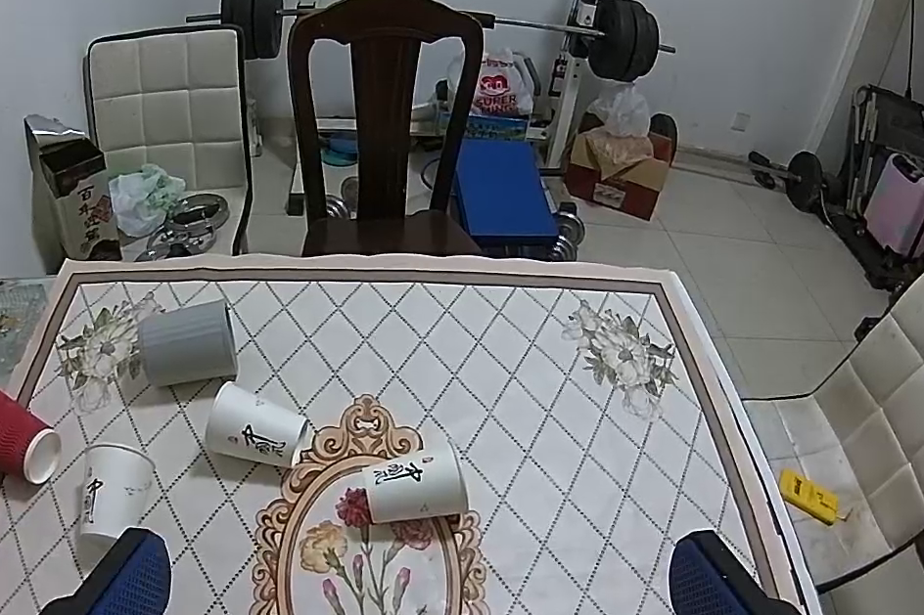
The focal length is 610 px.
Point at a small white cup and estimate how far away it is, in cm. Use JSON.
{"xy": [420, 485], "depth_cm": 52.9}
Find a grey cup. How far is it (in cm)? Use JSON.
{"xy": [186, 344], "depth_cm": 60.3}
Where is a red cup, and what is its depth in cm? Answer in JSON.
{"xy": [1, 432], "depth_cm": 50.7}
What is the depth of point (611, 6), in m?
1.775
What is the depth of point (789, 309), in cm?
198.8
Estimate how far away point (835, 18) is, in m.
2.020
